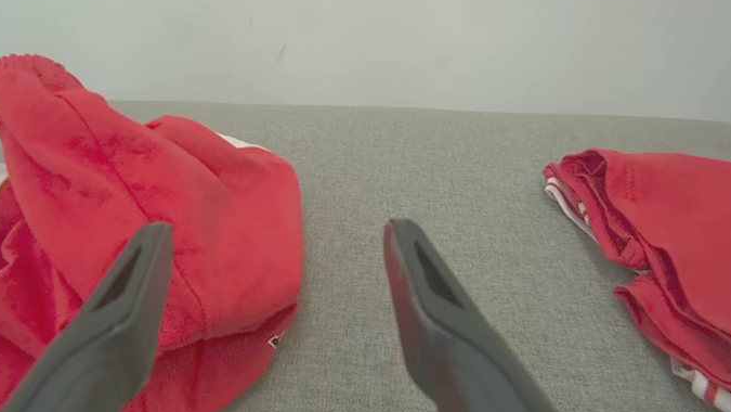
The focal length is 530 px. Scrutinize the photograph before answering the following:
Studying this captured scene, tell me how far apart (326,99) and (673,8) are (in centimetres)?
37.4

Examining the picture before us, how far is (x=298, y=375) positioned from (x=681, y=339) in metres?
0.159

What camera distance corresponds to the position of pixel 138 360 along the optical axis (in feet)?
0.271

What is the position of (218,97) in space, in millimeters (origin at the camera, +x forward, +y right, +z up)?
(644, -182, 135)

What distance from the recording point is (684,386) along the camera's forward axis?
234 mm

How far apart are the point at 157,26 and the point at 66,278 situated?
1.731 feet

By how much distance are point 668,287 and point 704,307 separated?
0.019 m

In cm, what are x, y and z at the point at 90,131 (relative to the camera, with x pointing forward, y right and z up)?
(18.0, -9.8, 2.7)

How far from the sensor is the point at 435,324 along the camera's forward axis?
0.279 ft

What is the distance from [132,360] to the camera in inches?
3.21

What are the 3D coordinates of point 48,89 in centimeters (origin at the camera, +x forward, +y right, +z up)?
(18.7, -11.9, 4.4)

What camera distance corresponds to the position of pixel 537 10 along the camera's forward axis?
590 millimetres

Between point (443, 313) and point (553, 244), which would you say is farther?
point (553, 244)

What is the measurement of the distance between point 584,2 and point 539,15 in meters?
0.044

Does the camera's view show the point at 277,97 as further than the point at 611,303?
Yes

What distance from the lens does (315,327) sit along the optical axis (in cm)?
24.3

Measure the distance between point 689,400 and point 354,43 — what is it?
0.486 m

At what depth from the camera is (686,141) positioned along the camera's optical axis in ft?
1.477

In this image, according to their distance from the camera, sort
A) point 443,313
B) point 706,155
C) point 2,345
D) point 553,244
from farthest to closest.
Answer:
point 706,155
point 553,244
point 2,345
point 443,313

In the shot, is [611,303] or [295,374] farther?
[611,303]

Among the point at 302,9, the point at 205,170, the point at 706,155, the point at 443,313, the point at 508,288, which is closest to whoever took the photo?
the point at 443,313

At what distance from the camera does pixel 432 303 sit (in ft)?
0.292

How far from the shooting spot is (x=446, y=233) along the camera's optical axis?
307mm
